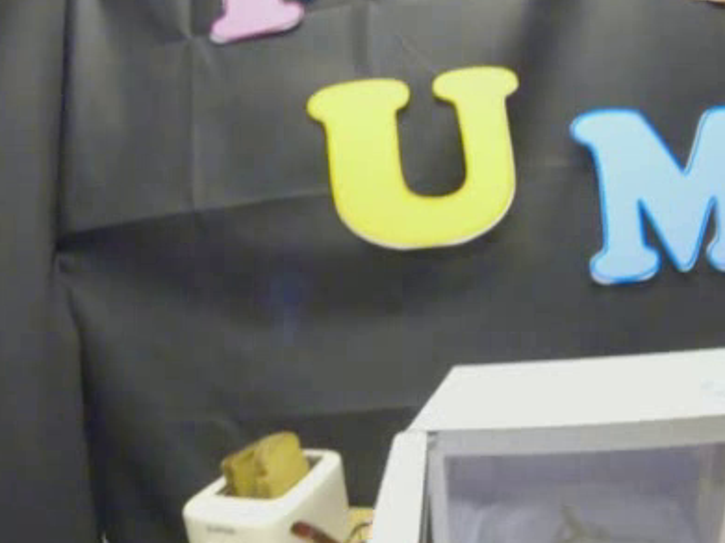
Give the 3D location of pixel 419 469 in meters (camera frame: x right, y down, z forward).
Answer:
(0.047, 0.179, 0.448)

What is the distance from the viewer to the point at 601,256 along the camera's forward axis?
36.64 inches

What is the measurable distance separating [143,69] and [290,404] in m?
0.807

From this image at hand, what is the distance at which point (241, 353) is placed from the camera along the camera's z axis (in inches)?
39.00

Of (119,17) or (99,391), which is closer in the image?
(99,391)

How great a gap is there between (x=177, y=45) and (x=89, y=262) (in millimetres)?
532

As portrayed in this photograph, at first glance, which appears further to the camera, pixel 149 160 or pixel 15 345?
pixel 149 160

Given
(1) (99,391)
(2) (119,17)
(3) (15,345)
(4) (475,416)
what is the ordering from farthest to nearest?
(2) (119,17)
(1) (99,391)
(3) (15,345)
(4) (475,416)

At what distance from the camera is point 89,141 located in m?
1.037

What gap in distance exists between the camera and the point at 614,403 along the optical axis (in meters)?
0.542

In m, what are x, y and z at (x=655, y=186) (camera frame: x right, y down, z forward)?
(0.502, -0.176, 0.924)

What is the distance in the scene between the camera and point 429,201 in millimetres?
980

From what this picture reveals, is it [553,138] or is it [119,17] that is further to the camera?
[119,17]

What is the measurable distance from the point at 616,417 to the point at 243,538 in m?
0.405

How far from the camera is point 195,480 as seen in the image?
98.3cm

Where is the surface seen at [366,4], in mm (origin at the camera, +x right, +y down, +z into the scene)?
(12, -603, 1068)

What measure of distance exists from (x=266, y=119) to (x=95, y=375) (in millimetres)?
613

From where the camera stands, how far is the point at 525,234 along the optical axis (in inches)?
37.52

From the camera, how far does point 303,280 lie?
39.01 inches

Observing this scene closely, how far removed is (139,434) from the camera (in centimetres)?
98.5

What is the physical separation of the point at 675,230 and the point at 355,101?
0.612m

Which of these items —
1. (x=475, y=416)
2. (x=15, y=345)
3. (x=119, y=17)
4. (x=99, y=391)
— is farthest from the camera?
(x=119, y=17)

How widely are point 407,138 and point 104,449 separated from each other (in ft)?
2.795
